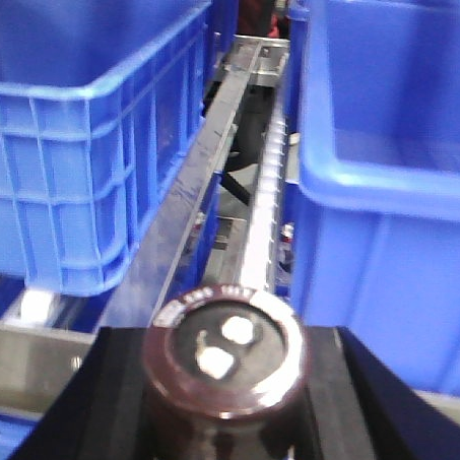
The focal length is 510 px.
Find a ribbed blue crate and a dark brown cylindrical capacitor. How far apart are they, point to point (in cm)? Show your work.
Ribbed blue crate: at (421, 222), depth ≈ 25.1 cm
Dark brown cylindrical capacitor: at (225, 357), depth ≈ 8.6 cm
Difference in the image plane ≈ 9.8 cm
Depth difference = 25.1 − 8.6 = 16.5 cm
Distance = √(difference in the image plane² + depth difference²) = √(9.8² + 16.5²) = 19.2 cm
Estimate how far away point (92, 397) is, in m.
0.087
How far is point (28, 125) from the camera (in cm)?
31.5
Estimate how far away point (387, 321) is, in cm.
29.7
